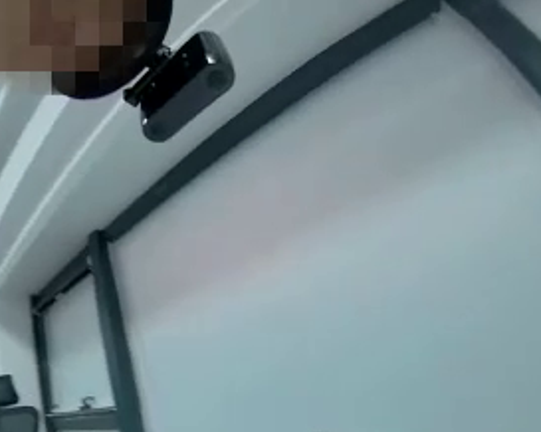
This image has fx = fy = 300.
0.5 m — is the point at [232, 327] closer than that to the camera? No.
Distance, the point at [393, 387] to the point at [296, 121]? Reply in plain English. The real-world distance between the point at [393, 387] and the point at [296, 121] is approximately 802 mm.
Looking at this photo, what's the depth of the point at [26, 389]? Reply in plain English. In this image, the depth of the point at [26, 389] is roughly 1204 mm.
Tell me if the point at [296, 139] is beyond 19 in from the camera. Yes.
